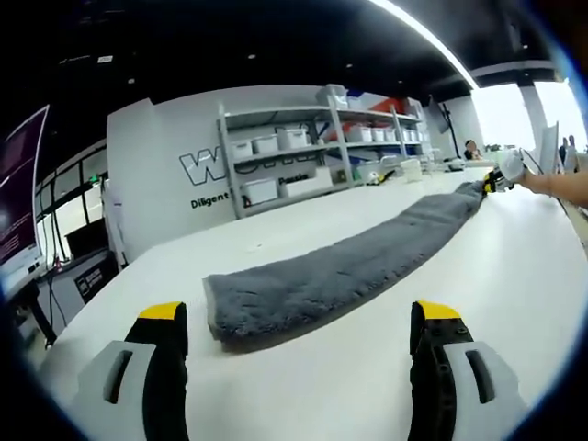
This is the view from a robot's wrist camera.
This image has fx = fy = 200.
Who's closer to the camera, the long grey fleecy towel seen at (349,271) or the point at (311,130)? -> the long grey fleecy towel seen at (349,271)
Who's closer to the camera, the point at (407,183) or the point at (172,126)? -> the point at (407,183)
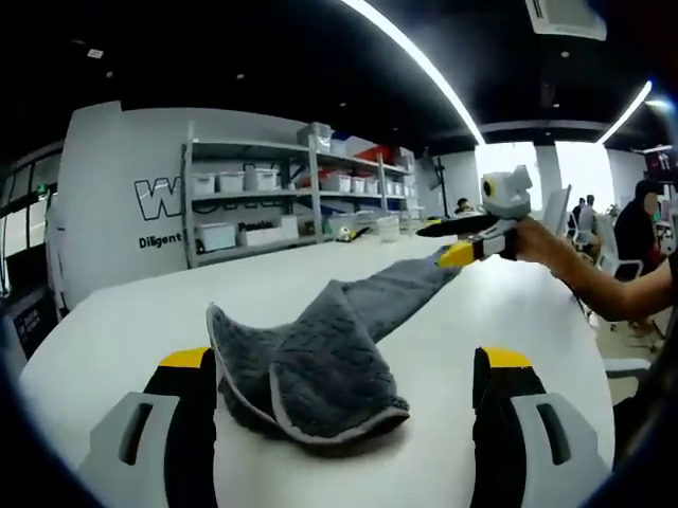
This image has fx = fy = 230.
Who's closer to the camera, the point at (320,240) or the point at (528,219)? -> the point at (528,219)
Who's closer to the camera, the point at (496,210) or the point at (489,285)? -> the point at (496,210)
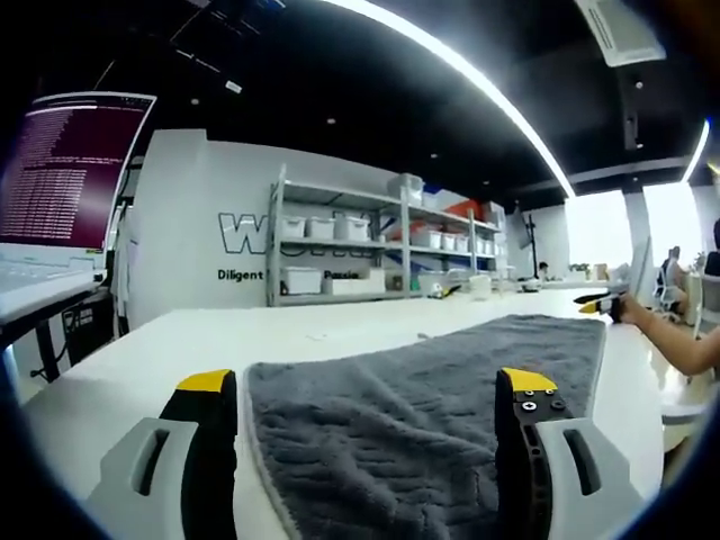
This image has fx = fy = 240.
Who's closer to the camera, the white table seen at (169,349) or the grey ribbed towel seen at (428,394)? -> the grey ribbed towel
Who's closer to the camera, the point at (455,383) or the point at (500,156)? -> the point at (455,383)
